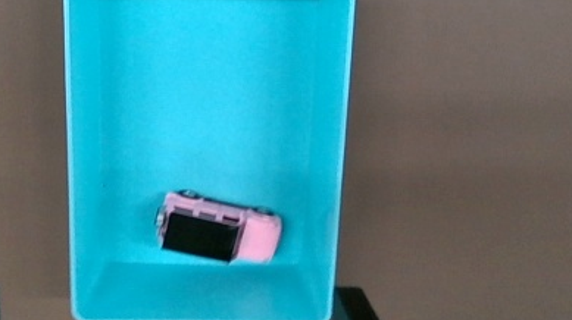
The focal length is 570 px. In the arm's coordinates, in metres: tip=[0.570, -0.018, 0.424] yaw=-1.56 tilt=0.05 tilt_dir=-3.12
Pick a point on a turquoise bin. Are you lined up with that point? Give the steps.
Turquoise bin: at (209, 78)
Where the gripper would land: (193, 84)
Gap right in the picture ≈ 0.017 m
Gap up in the picture ≈ 0.006 m
Picture right, in the arm's axes = (cos(yaw), sin(yaw)) = (cos(-1.56), sin(-1.56)) = (0.011, -1.000)
Picture up, in the arm's axes = (-sin(yaw), cos(yaw)) = (1.000, 0.011)
Move = gap right * picture right + gap up * picture up = 0.017 * (0.011, -1.000) + 0.006 * (1.000, 0.011) = (0.006, -0.017) m
New position = tip + move = (0.570, -0.018) + (0.006, -0.017) = (0.576, -0.035) m
Distance to move = sqrt(0.006^2 + (-0.017)^2) = 0.018 m
Lined up (within 0.02 m)? 0.018 < 0.02, so yes
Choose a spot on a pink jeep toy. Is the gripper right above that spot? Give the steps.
Pink jeep toy: at (196, 225)
Where the gripper would land: (193, 84)
Gap right in the picture ≈ 0.003 m
Gap up in the picture ≈ -0.133 m
Picture right, in the arm's axes = (cos(yaw), sin(yaw)) = (cos(-1.56), sin(-1.56)) = (0.011, -1.000)
Picture up, in the arm's axes = (-sin(yaw), cos(yaw)) = (1.000, 0.011)
Move = gap right * picture right + gap up * picture up = 0.003 * (0.011, -1.000) + (-0.133) * (1.000, 0.011) = (-0.133, -0.004) m
New position = tip + move = (0.570, -0.018) + (-0.133, -0.004) = (0.437, -0.022) m
Distance to move = sqrt((-0.133)^2 + (-0.004)^2) = 0.133 m
Lined up (within 0.02 m)? 0.133 >= 0.02, so no
